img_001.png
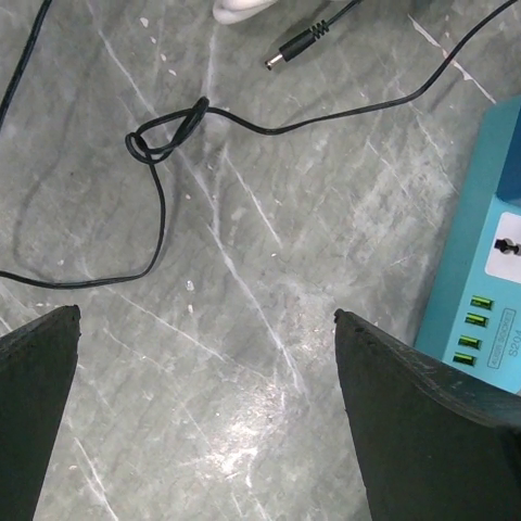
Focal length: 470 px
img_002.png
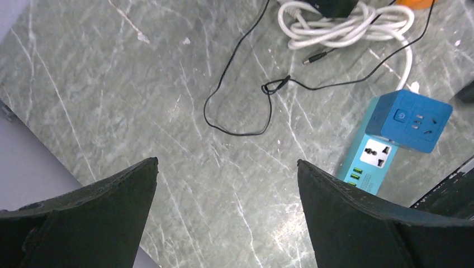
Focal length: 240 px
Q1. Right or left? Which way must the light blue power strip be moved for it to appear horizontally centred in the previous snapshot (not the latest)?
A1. left

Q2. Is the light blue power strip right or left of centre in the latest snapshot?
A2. right

